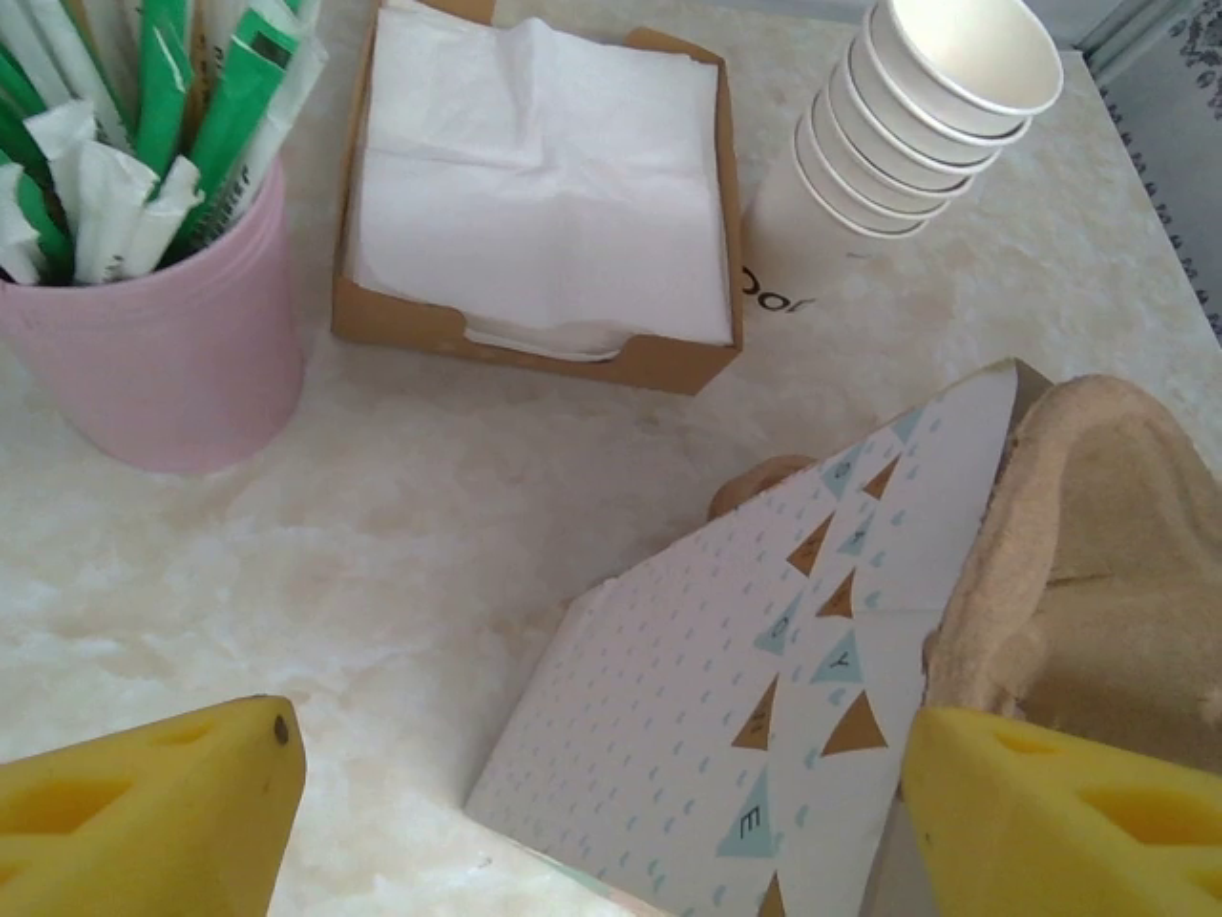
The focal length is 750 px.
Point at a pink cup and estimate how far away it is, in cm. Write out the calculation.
Location: (172, 363)
Edges: (55, 399), (291, 300)
Span in pixels = sqrt((291 - 55)^2 + (399 - 300)^2) = 256 px
Real span: about 9.2 cm
Distance from the camera = focal length * real span / span in pixels = 750 * 9.2 / 256 = 27.0 cm
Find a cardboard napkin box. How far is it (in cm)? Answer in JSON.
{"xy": [367, 316], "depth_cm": 35.7}
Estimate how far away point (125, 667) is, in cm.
31.0
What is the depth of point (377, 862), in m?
0.314
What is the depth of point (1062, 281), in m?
0.586
